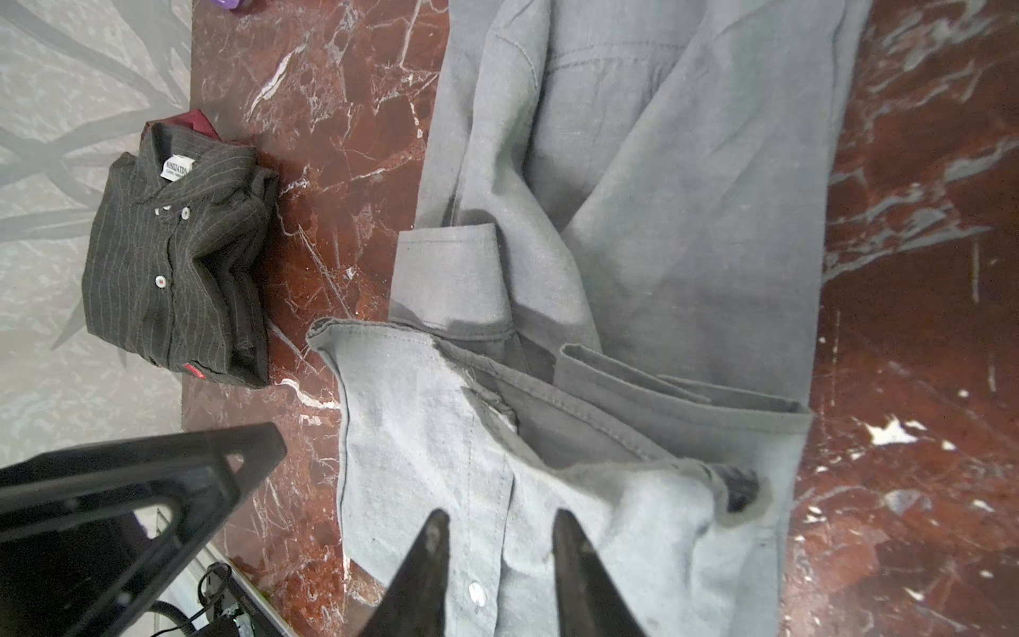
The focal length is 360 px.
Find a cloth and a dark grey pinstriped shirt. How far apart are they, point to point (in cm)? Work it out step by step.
Cloth: at (606, 270), depth ≈ 17.4 cm
Dark grey pinstriped shirt: at (150, 303), depth ≈ 37.7 cm
Difference across the image ≈ 41.7 cm
Depth difference = 37.7 - 17.4 = 20.3 cm
Total distance = √(difference across the image² + depth difference²) = √(41.7² + 20.3²) = 46.4 cm
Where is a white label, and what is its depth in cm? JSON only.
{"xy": [178, 164], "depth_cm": 36.2}
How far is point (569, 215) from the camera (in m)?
0.186
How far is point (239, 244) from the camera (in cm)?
33.4
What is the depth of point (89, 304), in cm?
41.4
